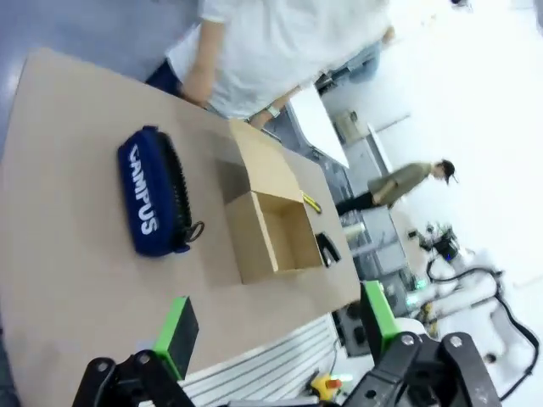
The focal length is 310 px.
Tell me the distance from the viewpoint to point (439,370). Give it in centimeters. about 8.6 cm
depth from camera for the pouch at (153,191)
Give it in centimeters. about 43.9 cm
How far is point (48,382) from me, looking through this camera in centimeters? about 25.6 cm
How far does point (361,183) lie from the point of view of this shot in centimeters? about 436.6 cm
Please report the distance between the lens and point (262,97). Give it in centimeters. about 90.9 cm
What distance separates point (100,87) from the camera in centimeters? about 50.6 cm
